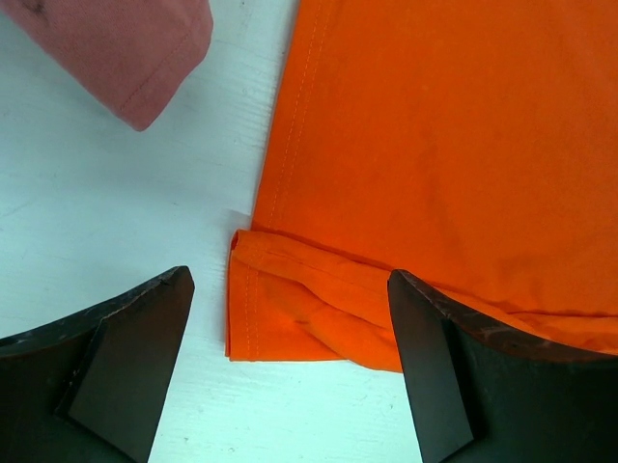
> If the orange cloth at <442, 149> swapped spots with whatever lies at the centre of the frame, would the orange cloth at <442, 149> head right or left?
left
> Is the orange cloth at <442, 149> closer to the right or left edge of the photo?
right
